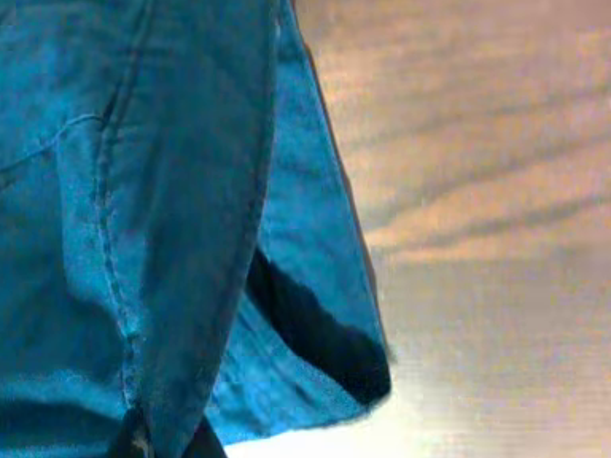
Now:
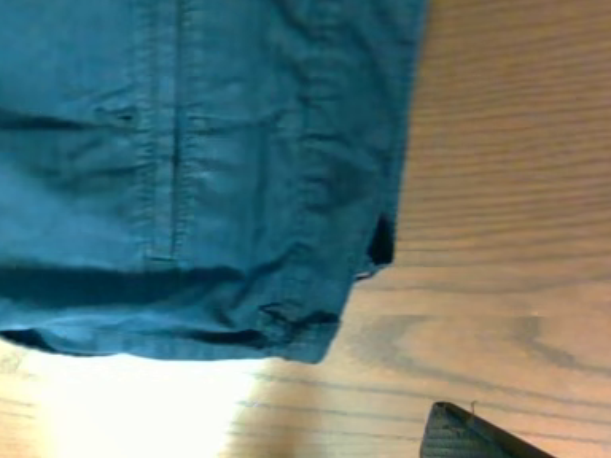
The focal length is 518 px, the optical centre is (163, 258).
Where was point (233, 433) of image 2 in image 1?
out of view
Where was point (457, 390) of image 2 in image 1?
out of view
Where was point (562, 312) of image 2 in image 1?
out of view
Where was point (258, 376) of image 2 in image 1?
out of view
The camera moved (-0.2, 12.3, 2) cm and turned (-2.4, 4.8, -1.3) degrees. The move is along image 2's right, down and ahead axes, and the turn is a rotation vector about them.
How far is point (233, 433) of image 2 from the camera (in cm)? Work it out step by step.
In image 1: out of view, so can't triangulate
Estimated depth ~ 34.5 cm
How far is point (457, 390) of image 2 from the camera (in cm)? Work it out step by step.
In image 1: out of view, so can't triangulate
Estimated depth ~ 30.3 cm
